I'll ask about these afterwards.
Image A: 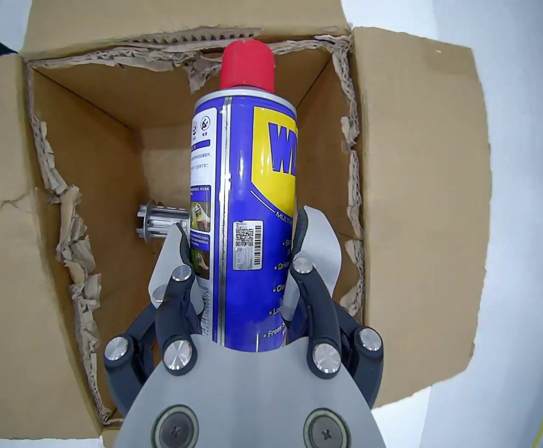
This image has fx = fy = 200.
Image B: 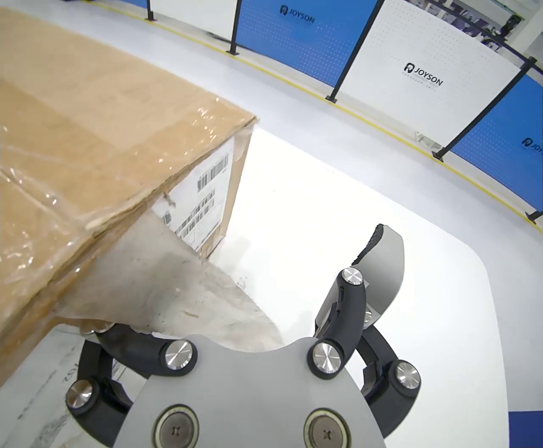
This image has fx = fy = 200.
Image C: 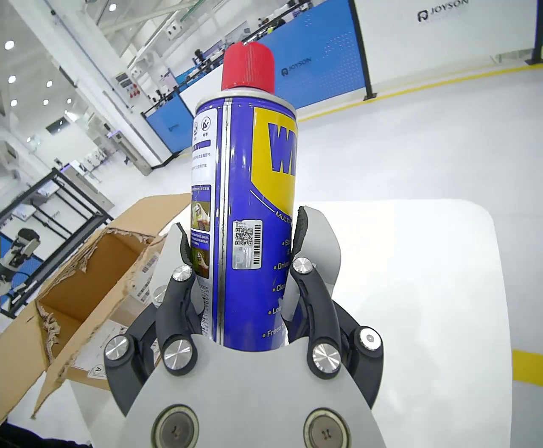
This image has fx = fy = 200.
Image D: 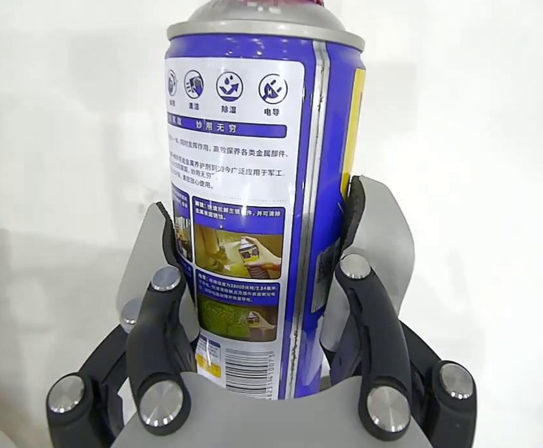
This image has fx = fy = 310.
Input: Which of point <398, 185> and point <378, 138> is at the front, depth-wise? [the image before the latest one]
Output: point <398, 185>
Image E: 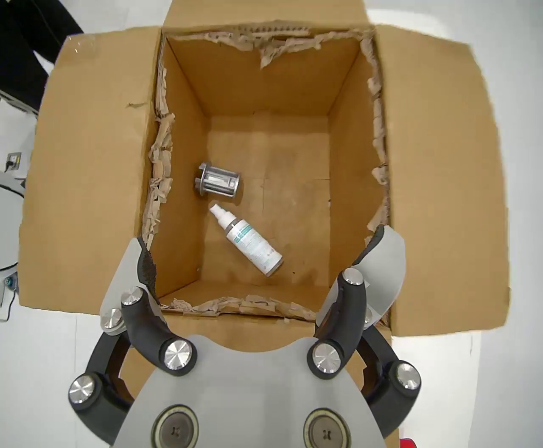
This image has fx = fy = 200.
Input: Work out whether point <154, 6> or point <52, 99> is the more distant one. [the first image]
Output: point <52, 99>
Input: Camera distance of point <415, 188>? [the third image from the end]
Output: 45.4 in
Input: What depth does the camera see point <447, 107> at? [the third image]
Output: 58.9 in
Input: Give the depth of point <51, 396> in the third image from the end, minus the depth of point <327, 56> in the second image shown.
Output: -30.1 in
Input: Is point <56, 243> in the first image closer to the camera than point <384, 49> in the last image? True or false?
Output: true
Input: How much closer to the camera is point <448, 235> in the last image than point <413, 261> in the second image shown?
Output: 6.3 in
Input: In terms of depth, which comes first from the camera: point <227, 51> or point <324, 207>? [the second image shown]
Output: point <324, 207>
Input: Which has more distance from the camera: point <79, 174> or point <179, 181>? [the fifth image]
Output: point <179, 181>
